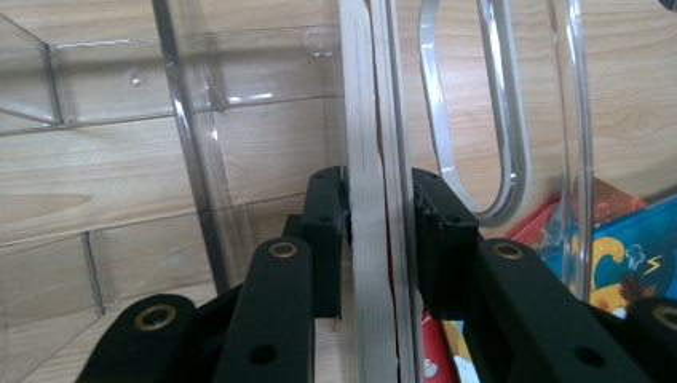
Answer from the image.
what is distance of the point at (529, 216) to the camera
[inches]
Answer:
approx. 9.6 in
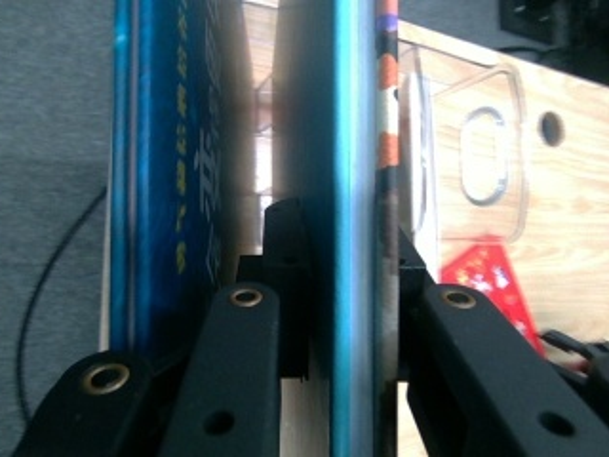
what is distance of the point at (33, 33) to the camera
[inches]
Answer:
approx. 33.5 in
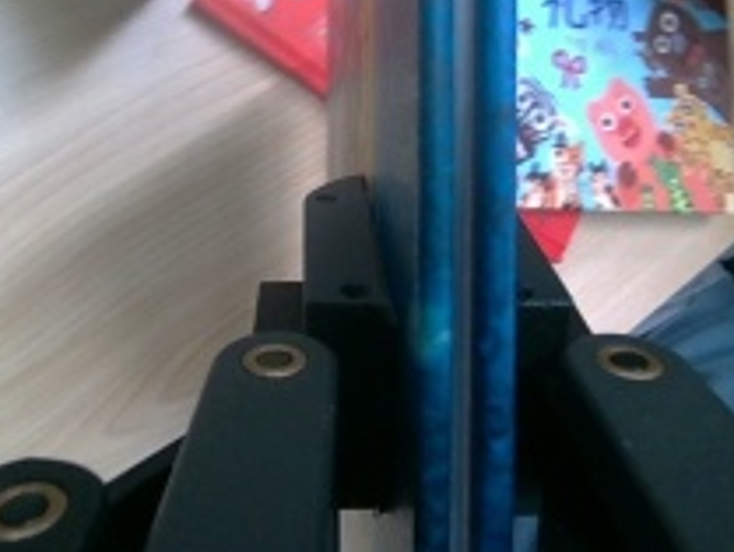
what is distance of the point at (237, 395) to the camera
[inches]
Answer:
approx. 2.8 in
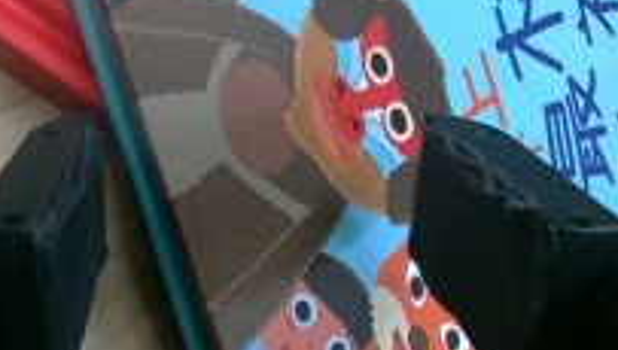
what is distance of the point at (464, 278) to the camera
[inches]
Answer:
approx. 3.5 in
